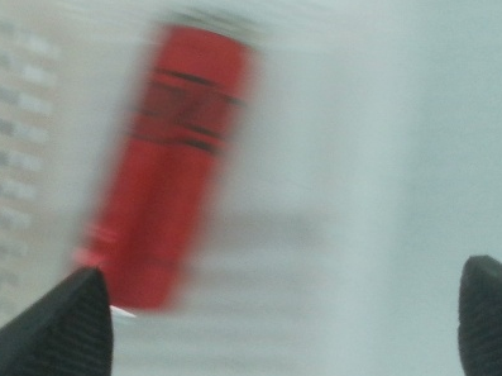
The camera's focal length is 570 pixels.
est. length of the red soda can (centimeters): 13.7
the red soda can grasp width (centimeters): 4.4
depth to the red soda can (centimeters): 27.0
